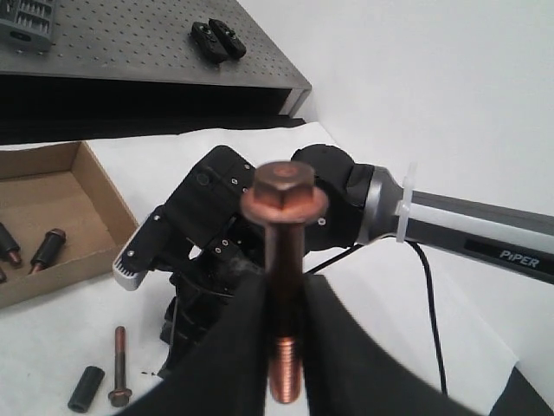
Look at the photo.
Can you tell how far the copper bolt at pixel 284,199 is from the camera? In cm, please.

about 9.1 centimeters

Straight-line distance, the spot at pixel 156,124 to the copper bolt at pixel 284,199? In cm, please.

about 63.4 centimeters

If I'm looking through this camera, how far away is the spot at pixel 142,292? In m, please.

about 0.462 meters

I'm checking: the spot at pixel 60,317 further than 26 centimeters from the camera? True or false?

true

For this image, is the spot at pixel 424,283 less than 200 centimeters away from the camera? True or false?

true

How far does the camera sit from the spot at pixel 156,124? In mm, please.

about 684 millimeters

